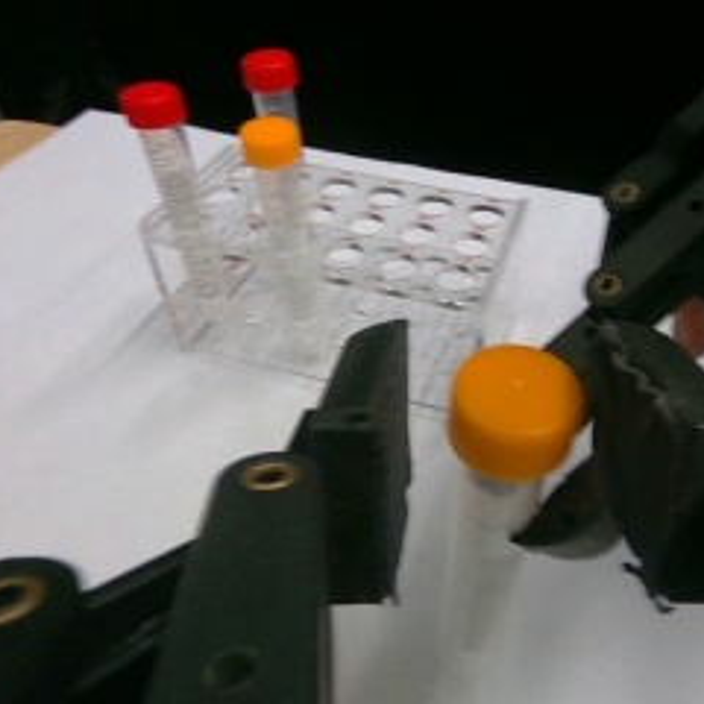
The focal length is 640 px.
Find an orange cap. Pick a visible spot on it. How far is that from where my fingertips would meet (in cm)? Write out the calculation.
Where the fingertips would meet: pixel (500, 395), depth ≈ 11.4 cm
Orange cap: pixel (517, 394), depth ≈ 10.0 cm
Ahead = object depth - fingertip depth = 10.0 - 11.4 = -1.4 cm
Right of the fingertips ≈ 0.2 cm
Down from the fingertips ≈ -0.1 cm
Total distance = √(ahead² + right² + down²) = √((-1.4)² + 0.2² + (-0.1)²) = 1.4 cm
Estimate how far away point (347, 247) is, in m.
0.27
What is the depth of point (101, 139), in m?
0.47
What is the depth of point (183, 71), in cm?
117.0
